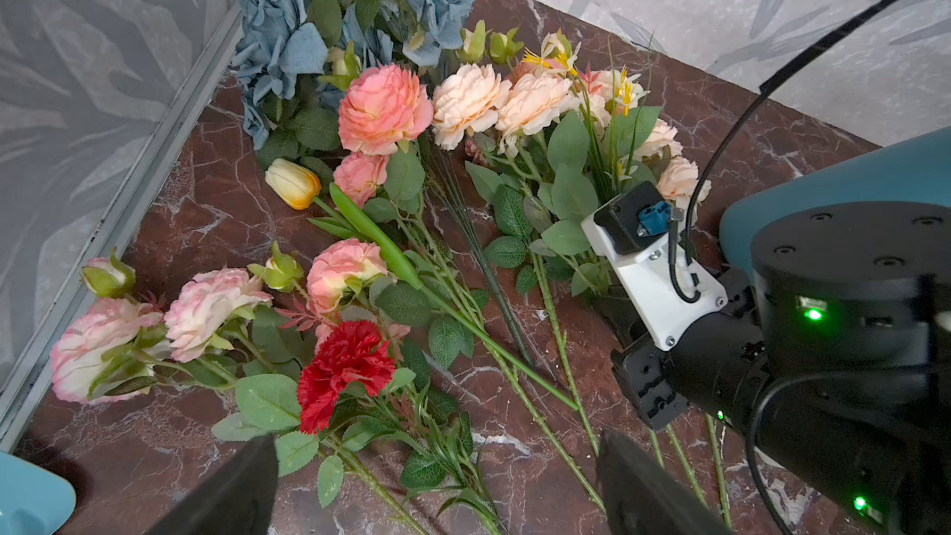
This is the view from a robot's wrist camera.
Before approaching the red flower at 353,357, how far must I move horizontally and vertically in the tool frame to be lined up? 2 in left; 3 in down
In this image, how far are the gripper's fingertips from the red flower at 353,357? Approximately 5 in
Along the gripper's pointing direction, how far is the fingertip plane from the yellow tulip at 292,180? Approximately 9 in
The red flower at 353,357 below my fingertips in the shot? No
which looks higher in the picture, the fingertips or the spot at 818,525 The fingertips
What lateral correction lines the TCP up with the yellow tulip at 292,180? 5 in left
